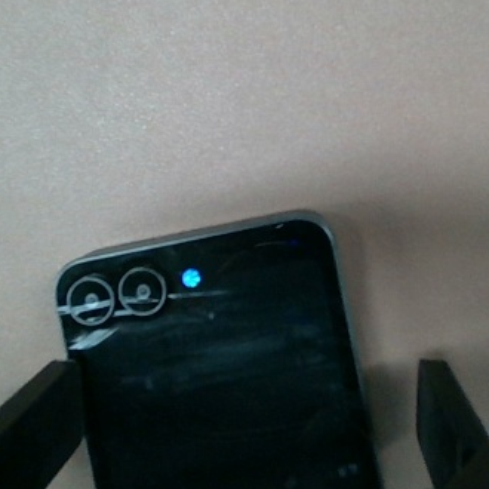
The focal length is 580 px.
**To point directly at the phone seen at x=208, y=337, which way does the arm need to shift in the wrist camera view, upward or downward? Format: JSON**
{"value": "up"}

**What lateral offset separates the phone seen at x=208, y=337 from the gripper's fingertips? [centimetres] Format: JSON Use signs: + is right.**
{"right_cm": -1.0}

